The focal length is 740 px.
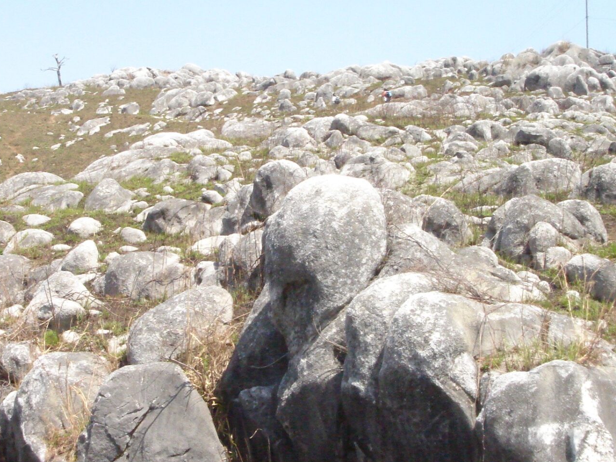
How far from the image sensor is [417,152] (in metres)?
13.3

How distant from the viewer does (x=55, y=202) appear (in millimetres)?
13475

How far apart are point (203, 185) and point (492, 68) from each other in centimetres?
1520

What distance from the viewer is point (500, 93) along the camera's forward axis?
20345mm

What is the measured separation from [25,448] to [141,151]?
11342 millimetres

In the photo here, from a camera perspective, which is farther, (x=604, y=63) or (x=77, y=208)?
(x=604, y=63)

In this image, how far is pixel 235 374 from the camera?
633cm

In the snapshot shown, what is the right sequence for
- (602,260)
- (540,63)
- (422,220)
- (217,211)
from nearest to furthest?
(602,260) < (422,220) < (217,211) < (540,63)

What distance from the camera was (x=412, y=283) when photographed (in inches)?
203

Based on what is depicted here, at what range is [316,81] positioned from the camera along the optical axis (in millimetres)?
29393

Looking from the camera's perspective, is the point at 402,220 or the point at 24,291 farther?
the point at 24,291

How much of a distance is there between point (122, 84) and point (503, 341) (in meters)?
37.2

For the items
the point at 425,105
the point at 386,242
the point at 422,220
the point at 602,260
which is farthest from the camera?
the point at 425,105

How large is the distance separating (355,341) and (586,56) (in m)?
24.7

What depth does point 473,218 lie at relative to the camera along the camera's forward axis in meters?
9.16

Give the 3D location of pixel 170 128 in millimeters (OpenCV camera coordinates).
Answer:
(-4670, -3488, 24644)

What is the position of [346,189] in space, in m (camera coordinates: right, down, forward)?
(0.30, -0.33, 5.84)

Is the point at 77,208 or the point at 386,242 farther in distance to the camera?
the point at 77,208

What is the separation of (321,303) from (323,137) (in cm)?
1083

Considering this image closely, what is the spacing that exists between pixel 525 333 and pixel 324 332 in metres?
1.45

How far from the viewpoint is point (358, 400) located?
4918 millimetres

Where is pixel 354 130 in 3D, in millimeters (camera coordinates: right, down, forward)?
(1008, -2209, 16089)

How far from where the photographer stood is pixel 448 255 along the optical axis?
20.1 feet
